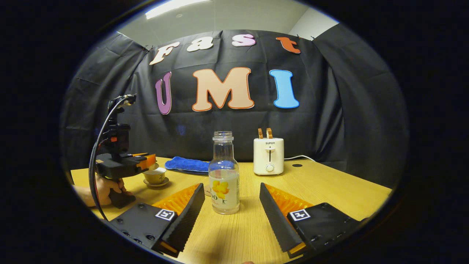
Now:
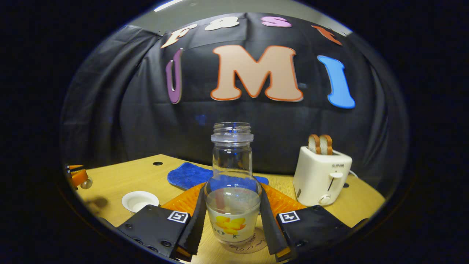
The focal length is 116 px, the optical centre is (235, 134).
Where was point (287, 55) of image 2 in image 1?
[244, 74]
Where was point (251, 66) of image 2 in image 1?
[218, 86]
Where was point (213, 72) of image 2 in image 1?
[193, 89]
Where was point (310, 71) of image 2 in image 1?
[261, 84]
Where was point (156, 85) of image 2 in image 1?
[147, 99]
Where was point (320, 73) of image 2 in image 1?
[268, 85]
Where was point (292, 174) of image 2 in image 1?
[255, 161]
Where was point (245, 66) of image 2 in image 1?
[214, 86]
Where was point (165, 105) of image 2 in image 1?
[156, 116]
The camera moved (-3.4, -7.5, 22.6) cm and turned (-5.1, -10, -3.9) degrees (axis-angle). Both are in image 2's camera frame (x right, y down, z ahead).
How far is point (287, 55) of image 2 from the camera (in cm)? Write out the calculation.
Match in image 1: (244, 74)
Lens distortion: too large to triangulate
Depth ≈ 36.8 cm
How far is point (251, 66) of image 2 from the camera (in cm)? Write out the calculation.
Match in image 1: (218, 86)
Lens distortion: too large to triangulate
Depth ≈ 41.4 cm
